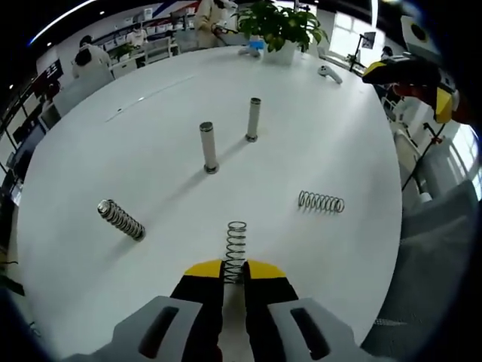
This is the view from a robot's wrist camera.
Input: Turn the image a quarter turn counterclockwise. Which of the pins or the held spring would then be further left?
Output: the pins
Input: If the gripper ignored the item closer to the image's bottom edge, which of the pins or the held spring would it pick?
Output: the pins
